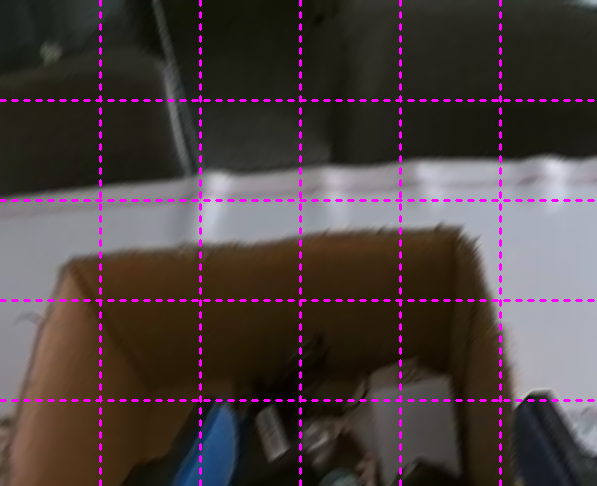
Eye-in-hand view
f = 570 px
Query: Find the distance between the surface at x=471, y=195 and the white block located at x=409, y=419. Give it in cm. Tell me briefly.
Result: I'd say 29.1 cm.
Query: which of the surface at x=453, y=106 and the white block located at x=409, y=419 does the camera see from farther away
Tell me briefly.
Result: That's the surface at x=453, y=106.
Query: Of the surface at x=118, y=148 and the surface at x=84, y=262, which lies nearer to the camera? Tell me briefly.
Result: The surface at x=84, y=262 is closer.
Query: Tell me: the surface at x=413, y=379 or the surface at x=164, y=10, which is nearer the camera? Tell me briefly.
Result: The closer one is the surface at x=413, y=379.
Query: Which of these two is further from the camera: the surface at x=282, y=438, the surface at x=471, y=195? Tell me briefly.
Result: The more distant is the surface at x=471, y=195.
